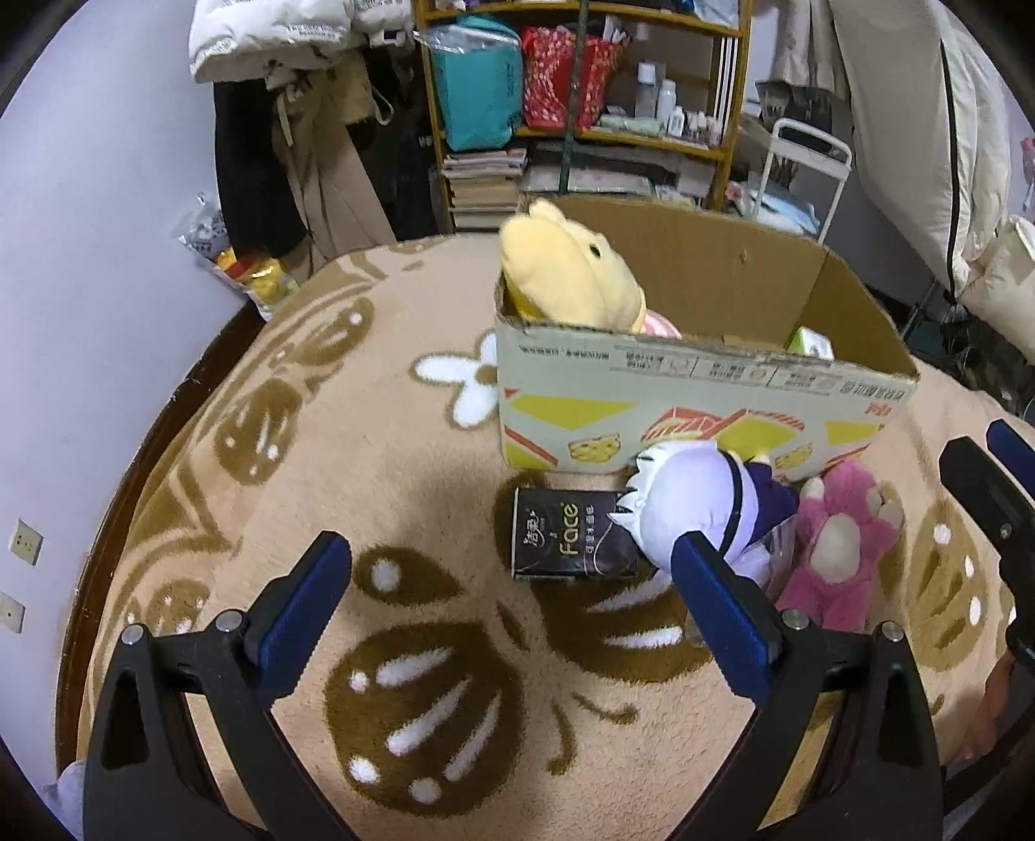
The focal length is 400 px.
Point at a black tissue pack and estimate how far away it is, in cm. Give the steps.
Pixel: (569, 542)
Endpoints: (512, 533), (629, 533)
Apparent span = 629 − 512 = 117 px
Actual span ≈ 6.1 cm
Distance from the camera = focal length × actual span / apparent span = 400 × 6.1 / 117 = 20.9 cm
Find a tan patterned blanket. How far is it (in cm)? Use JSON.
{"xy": [400, 467], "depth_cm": 24.3}
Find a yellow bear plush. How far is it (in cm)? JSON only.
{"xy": [569, 272], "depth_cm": 14.2}
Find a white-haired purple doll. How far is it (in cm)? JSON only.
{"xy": [705, 503], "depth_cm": 16.8}
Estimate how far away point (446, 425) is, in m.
0.259
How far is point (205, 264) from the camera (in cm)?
77.8
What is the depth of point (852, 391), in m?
0.146
